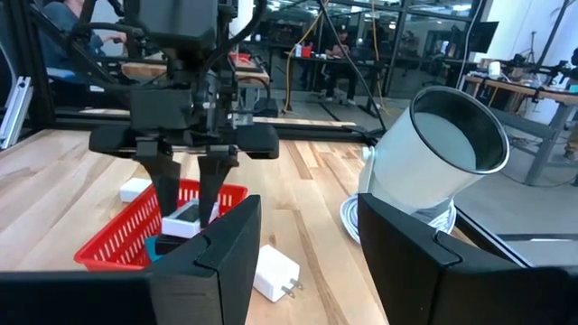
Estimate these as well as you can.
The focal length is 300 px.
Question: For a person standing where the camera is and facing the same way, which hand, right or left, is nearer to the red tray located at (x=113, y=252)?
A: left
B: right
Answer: A

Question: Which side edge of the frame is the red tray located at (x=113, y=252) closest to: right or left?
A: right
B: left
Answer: B

